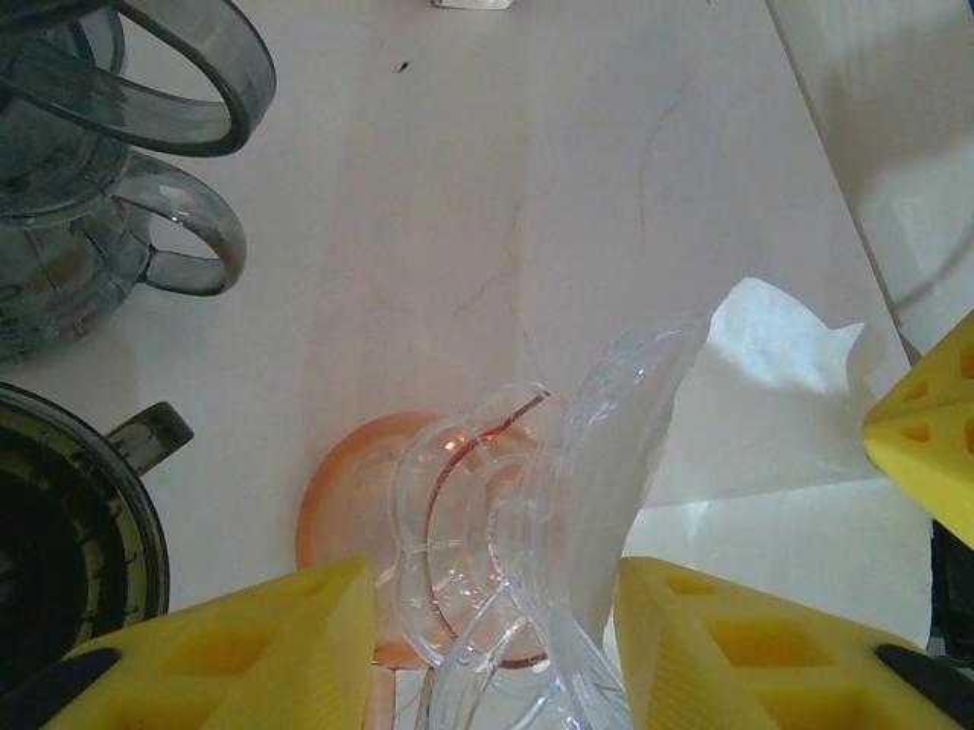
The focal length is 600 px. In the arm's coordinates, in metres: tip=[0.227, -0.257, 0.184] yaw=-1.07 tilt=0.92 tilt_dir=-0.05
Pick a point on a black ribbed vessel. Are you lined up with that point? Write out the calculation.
Black ribbed vessel: at (61, 533)
Where the gripper would land if lowered vertically: (252, 566)
Gap right in the image: about -0.061 m
Gap up in the image: about 0.011 m
Image right, in the arm's axes = (cos(yaw), sin(yaw)) = (cos(-1.07), sin(-1.07)) = (0.480, -0.877)
Image up, in the arm's axes = (-sin(yaw), cos(yaw)) = (0.877, 0.480)
Move = gap right * image right + gap up * image up = -0.061 * (0.480, -0.877) + 0.011 * (0.877, 0.480) = (-0.020, 0.059) m
Target = tip + move = (0.227, -0.257) + (-0.020, 0.059) = (0.207, -0.198) m
Length of the move = sqrt((-0.020)^2 + 0.059^2) = 0.062 m
Lined up (within 0.02 m)? 0.062 >= 0.02, so no
